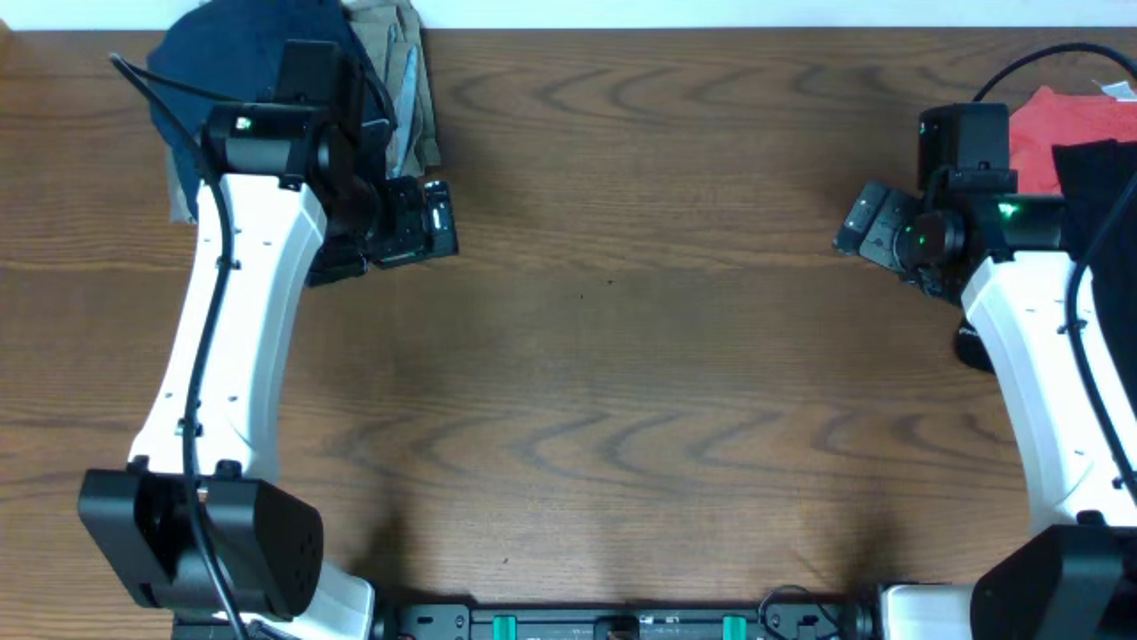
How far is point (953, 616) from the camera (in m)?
0.563
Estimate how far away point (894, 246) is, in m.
0.709
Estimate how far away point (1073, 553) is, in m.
0.397
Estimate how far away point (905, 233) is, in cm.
67.6
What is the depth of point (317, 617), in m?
0.580
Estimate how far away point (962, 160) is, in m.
0.579
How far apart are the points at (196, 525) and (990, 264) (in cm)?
50.2
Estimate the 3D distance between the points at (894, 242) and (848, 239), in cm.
4.4
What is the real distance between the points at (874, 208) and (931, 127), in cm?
12.9
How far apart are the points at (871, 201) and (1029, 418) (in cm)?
30.7
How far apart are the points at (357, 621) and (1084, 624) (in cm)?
51.0
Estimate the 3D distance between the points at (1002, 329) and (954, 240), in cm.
6.9
